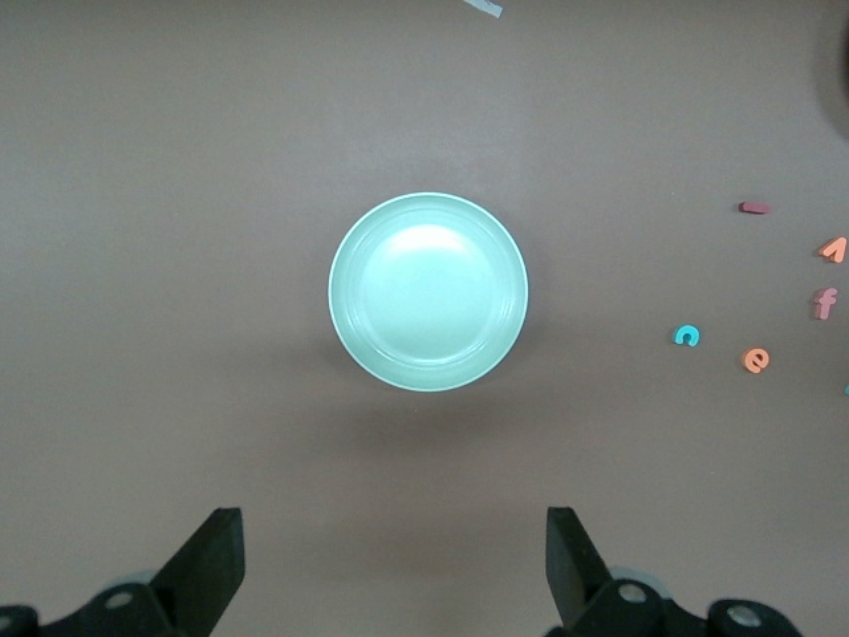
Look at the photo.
The width across the mint-green plate at (429, 278) works out to 19.6 cm.
The image puts the mint-green plate at (429, 278) at a depth of 52.6 cm.
